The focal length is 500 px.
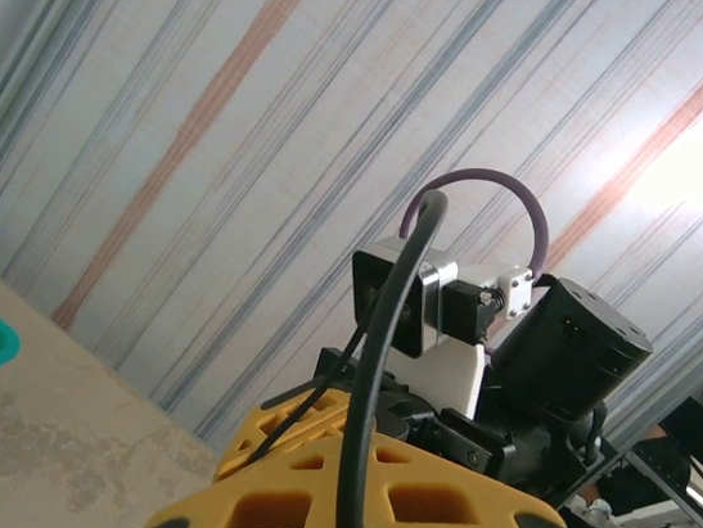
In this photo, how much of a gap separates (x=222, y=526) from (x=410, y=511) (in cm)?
2.7

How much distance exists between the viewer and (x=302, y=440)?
18.2 cm

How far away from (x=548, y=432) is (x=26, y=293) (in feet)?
2.77

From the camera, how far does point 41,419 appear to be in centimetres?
59.4

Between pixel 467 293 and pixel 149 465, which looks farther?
pixel 149 465

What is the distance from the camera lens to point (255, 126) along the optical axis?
2.404ft

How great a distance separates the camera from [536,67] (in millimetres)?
686

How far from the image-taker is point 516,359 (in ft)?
0.84

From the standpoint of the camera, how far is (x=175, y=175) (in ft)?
2.48

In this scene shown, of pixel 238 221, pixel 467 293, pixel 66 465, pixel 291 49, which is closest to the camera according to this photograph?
pixel 467 293

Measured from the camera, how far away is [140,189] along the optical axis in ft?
2.50

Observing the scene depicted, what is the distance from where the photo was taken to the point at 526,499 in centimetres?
6.6

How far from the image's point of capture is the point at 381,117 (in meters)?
0.72

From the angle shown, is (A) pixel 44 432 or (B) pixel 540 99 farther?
(B) pixel 540 99

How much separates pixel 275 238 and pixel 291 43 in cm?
28.0

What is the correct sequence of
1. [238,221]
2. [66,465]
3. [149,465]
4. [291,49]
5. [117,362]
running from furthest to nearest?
1. [117,362]
2. [238,221]
3. [291,49]
4. [149,465]
5. [66,465]

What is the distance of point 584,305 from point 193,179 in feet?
2.09

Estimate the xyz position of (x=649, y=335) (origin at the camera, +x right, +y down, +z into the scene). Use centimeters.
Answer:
(43.6, 10.5, 73.4)

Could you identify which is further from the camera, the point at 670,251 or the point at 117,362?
the point at 117,362

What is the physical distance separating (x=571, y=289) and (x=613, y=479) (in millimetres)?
1139

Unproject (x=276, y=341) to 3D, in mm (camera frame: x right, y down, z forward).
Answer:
(-118, 121, 787)

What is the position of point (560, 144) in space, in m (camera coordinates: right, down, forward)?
(0.290, -0.166, 0.700)

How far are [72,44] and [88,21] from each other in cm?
4.1
